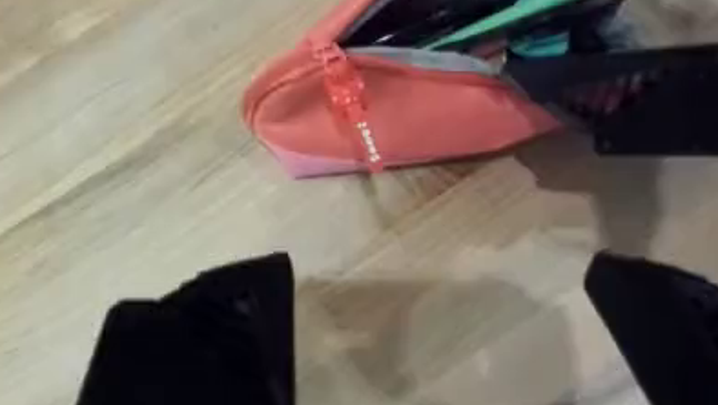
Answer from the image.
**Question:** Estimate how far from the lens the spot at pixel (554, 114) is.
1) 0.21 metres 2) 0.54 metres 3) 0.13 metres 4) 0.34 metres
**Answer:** 4

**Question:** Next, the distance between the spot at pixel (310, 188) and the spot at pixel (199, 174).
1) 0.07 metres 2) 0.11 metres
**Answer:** 1

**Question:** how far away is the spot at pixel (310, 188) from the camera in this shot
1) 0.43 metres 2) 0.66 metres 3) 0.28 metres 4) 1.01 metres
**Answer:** 1

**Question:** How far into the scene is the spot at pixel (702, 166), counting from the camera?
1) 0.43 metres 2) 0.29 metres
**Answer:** 1

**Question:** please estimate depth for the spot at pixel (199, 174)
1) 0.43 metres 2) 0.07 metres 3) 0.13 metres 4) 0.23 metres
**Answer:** 1

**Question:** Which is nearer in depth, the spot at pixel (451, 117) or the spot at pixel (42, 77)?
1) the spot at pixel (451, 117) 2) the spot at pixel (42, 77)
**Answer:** 1

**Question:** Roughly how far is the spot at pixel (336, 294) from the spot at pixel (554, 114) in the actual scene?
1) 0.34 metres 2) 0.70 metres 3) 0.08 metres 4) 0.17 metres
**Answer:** 4

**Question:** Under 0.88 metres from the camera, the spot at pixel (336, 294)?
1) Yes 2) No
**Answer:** 1

